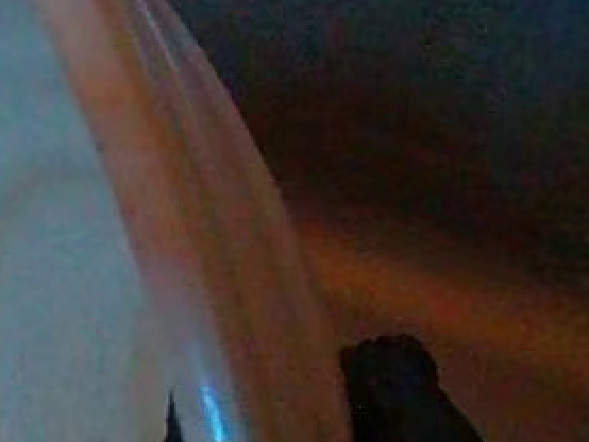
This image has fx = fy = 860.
Find the distance between point (x=524, y=313) and the camera. Report lengths in cm.

33.0 cm

Find the distance between point (x=426, y=86) and the camera. Report lengths in cm.

30.3 cm

Find the distance between point (x=11, y=160) and the camera. Report lengths in cm.

12.8 cm

